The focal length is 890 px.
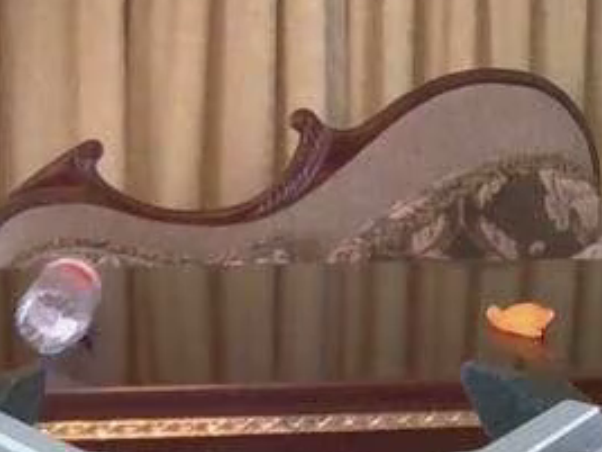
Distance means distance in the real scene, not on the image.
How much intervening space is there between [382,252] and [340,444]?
1.389 metres

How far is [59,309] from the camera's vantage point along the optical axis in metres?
0.750

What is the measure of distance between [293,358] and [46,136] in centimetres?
213.3

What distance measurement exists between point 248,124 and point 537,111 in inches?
35.19

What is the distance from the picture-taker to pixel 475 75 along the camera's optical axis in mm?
2359

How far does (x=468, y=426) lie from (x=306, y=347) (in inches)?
6.06

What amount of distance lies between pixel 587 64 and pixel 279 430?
2.606 meters

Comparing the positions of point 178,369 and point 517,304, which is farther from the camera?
point 517,304

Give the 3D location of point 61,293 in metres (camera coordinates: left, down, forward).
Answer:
(0.209, 0.059, 0.759)

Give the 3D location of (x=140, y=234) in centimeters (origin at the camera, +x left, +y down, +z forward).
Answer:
(40.1, 2.2, 218.4)

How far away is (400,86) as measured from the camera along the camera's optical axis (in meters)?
2.865

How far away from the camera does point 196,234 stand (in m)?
2.221

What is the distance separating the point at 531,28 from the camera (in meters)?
2.978

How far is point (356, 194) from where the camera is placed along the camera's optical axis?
231.9cm

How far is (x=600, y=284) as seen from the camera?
105.0cm

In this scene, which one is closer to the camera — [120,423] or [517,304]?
[120,423]

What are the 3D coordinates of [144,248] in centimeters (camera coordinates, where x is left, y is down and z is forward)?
(38.1, 5.4, 213.5)

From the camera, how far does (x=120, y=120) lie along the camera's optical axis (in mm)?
2715

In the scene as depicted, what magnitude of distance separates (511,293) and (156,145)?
1954 mm

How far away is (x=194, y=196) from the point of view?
2.797m
